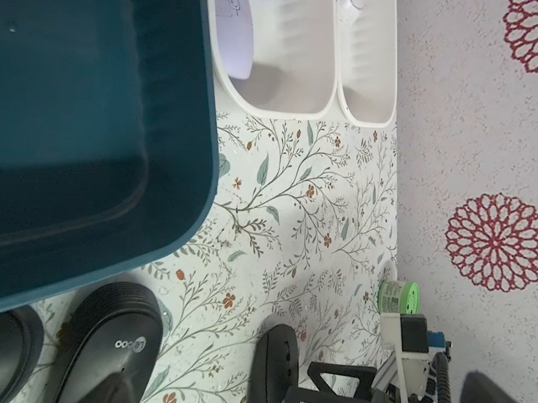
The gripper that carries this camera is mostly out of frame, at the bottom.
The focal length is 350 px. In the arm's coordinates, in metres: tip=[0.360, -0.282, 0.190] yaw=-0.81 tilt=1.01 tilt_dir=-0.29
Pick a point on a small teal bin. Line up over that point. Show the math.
Small teal bin: at (22, 147)
Going straight down, the gripper lands at: (44, 279)
Error right in the image ≈ -0.010 m
Error up in the image ≈ 0.072 m
Image right, in the arm's axes = (cos(yaw), sin(yaw)) = (cos(-0.81), sin(-0.81)) = (0.689, -0.724)
Image up, in the arm's axes = (-sin(yaw), cos(yaw)) = (0.724, 0.689)
Move = error right × image right + error up × image up = -0.010 × (0.689, -0.724) + 0.072 × (0.724, 0.689) = (0.045, 0.057) m
New position = tip + move = (0.360, -0.282) + (0.045, 0.057) = (0.405, -0.225) m
Distance to move = √(0.045² + 0.057²) = 0.073 m
Lined up already (within 0.02 m)? 0.073 ≥ 0.02, so no
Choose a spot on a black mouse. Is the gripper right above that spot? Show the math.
Black mouse: at (112, 339)
Going straight down, the gripper lands at: (44, 279)
Error right in the image ≈ 0.029 m
Error up in the image ≈ -0.038 m
Image right, in the arm's axes = (cos(yaw), sin(yaw)) = (cos(-0.81), sin(-0.81)) = (0.689, -0.724)
Image up, in the arm's axes = (-sin(yaw), cos(yaw)) = (0.724, 0.689)
Move = error right × image right + error up × image up = 0.029 × (0.689, -0.724) + (-0.038) × (0.724, 0.689) = (-0.008, -0.047) m
New position = tip + move = (0.360, -0.282) + (-0.008, -0.047) = (0.352, -0.329) m
Distance to move = √((-0.008)² + (-0.047)²) = 0.048 m
Lined up (within 0.02 m)? 0.048 ≥ 0.02, so no
